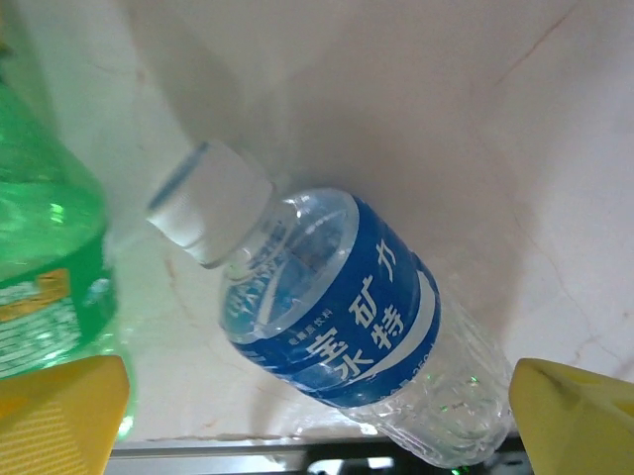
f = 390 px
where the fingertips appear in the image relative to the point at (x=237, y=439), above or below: above
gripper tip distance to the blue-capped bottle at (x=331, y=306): 1.8 cm
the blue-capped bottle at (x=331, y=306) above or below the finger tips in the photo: above
